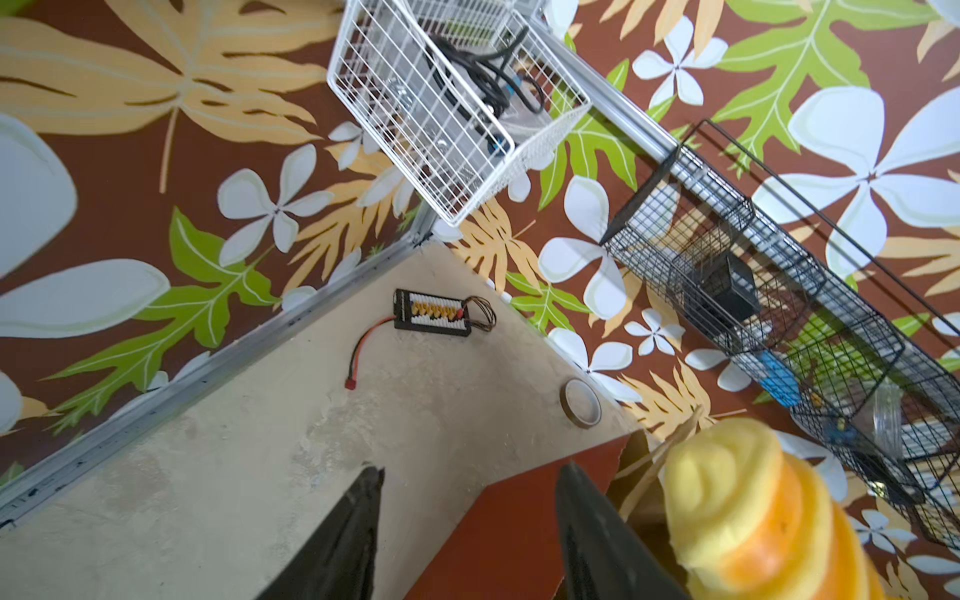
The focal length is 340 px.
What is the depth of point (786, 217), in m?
0.460
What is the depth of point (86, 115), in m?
0.180
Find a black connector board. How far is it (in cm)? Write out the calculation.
Position in the image: (428, 313)
Opposite edges: (394, 308), (468, 317)
Apparent size = sqrt((468 - 394)^2 + (317 - 308)^2) = 75 px
Actual size: about 13.5 cm
Depth = focal length * actual size / apparent size = 340 * 13.5 / 75 = 61.2 cm
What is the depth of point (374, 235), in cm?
61.6
